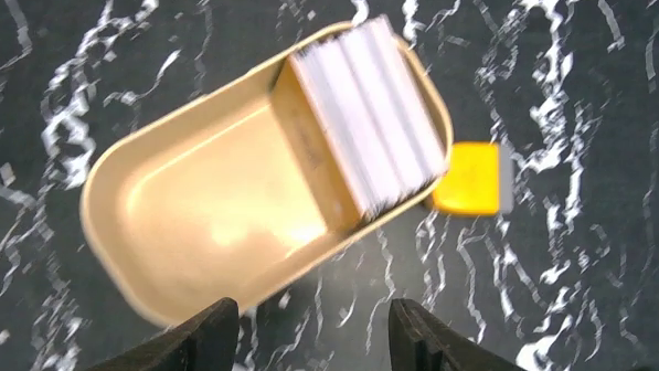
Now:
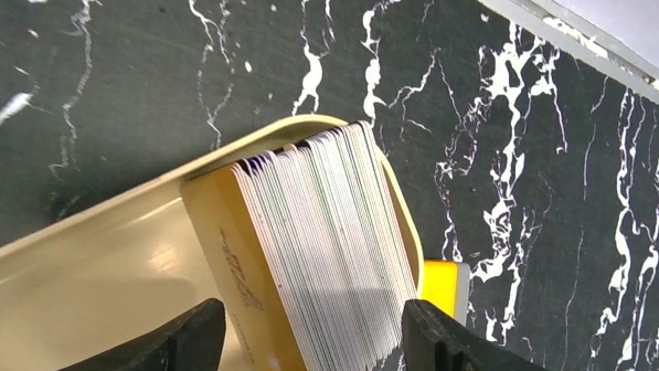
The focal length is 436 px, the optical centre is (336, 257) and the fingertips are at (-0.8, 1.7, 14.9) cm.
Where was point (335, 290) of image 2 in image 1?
[369, 133]
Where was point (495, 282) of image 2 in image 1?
[551, 172]
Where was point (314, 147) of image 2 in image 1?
[346, 36]
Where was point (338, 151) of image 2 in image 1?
[363, 39]
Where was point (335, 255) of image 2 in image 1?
[366, 109]
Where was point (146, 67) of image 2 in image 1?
[244, 26]
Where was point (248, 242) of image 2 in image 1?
[306, 107]
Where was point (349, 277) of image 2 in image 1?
[379, 125]
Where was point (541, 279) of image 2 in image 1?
[607, 170]
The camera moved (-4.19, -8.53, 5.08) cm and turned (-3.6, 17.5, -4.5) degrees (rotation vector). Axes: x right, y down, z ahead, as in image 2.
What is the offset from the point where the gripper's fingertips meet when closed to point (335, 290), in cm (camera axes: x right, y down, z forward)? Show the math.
Match in image 1: (369, 133)
Lens distortion: small
Corrected for the turn = (369, 133) rotated by (3.6, -17.5, 4.5) degrees = (245, 97)
Disparity in y = 97 - 290 = -193 px
Pixels from centre = 97 - 257 = -160 px
Depth = (focal length * move down - pixels from centre * move ahead) / disparity = (436 * (-8.53) - (-160) * 5.08) / (-193) = (-3719.08 - (-812.8)) / (-193) = -2906.28 / (-193) = 15.1 cm
Right of the camera = (x - centre x) * depth / focal length = (335 - 336) * 15.1 / 436 = 0.0 cm
Down from the camera = (y - centre y) * depth / focal length = (290 - 257) * 15.1 / 436 = 1.1 cm
Offset = (right, down, depth) - fingertips = (0.0, 1.1, 15.1) - (-0.8, 1.7, 14.9) = (0.8, -0.6, 0.2) cm
Between the fingers? maybe
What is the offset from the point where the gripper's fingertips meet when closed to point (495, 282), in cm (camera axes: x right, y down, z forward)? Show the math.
Match in image 1: (551, 172)
Lens distortion: small
Corrected for the turn = (551, 172) rotated by (3.6, -17.5, 4.5) degrees = (411, 163)
Disparity in y = 163 - 282 = -119 px
Pixels from centre = 163 - 257 = -94 px
Depth = (focal length * move down - pixels from centre * move ahead) / disparity = (436 * (-8.53) - (-94) * 5.08) / (-119) = (-3719.08 - (-477.52)) / (-119) = -3241.56 / (-119) = 27.2 cm
Right of the camera = (x - centre x) * depth / focal length = (495 - 336) * 27.2 / 436 = 9.9 cm
Down from the camera = (y - centre y) * depth / focal length = (282 - 257) * 27.2 / 436 = 1.6 cm
Offset = (right, down, depth) - fingertips = (9.9, 1.6, 27.2) - (-0.8, 1.7, 14.9) = (10.7, -0.1, 12.3) cm
Between the fingers? no
